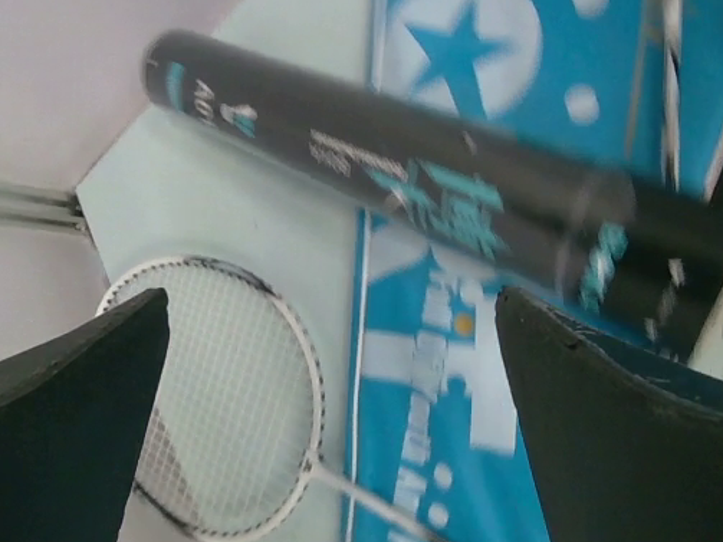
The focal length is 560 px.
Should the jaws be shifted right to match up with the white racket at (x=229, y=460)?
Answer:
no
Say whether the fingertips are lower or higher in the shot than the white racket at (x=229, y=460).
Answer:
higher
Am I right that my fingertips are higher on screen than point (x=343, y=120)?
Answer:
no
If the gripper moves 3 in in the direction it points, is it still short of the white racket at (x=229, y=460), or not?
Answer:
no
